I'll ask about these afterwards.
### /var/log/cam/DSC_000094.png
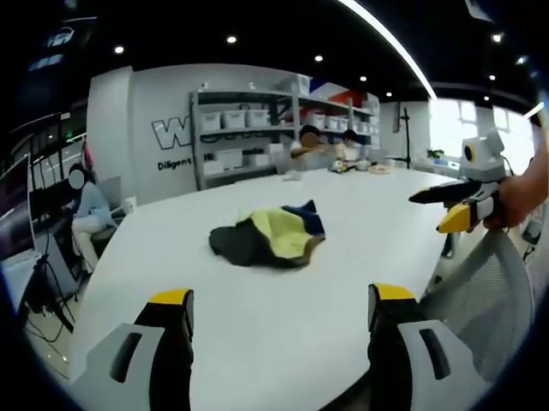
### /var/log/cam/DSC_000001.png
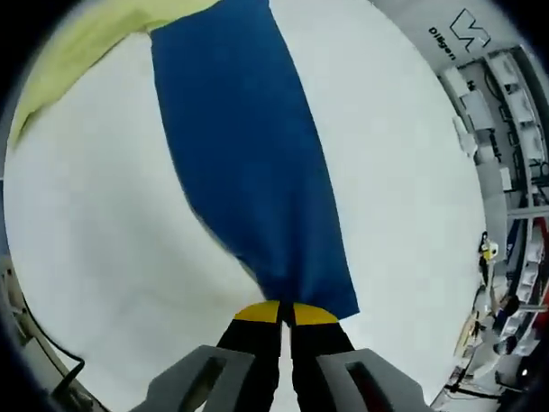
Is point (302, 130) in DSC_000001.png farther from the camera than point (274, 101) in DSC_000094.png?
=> No.
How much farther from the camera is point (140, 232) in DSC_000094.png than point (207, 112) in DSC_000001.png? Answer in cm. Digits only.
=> 43.3
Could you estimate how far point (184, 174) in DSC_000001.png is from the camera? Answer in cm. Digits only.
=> 11.0
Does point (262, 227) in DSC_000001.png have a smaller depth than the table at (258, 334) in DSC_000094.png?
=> Yes.
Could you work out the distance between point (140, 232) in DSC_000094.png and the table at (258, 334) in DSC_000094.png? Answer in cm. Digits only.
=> 60.0
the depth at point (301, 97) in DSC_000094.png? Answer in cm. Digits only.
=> 258.2
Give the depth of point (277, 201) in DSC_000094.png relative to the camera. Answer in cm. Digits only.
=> 79.7
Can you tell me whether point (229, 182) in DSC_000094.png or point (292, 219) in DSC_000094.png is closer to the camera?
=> point (292, 219) in DSC_000094.png
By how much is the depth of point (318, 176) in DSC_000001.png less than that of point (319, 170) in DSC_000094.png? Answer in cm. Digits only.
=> 146.5
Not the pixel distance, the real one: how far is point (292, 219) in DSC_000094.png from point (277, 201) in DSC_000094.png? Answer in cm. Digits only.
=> 31.0
